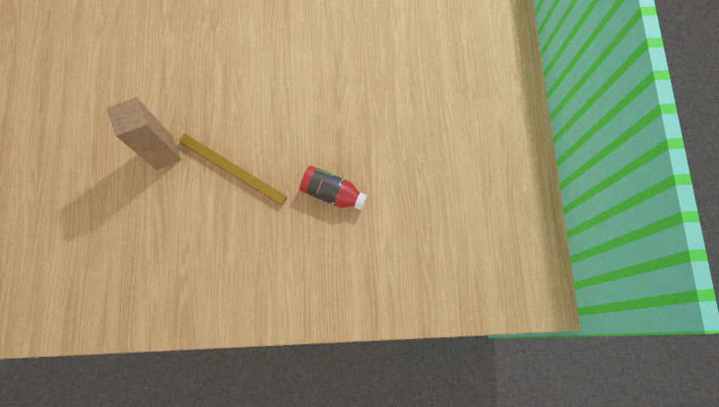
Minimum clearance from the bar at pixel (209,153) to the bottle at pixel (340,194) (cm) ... 2.8
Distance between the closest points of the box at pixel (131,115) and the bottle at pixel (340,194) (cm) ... 24.4
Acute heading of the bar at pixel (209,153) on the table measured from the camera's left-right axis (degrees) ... 32
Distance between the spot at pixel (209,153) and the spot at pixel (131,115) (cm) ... 18.3
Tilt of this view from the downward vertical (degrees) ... 14
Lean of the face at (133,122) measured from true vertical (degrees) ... 90
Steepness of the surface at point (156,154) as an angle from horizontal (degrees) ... 90
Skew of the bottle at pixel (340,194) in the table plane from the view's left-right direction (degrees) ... 23
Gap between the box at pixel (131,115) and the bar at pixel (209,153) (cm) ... 1.1
